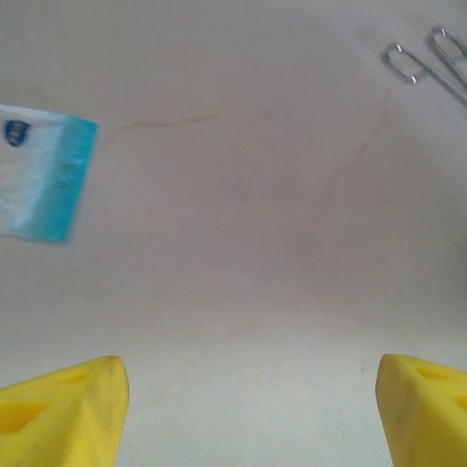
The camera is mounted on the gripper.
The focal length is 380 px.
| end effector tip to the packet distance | 8.8 inches. |
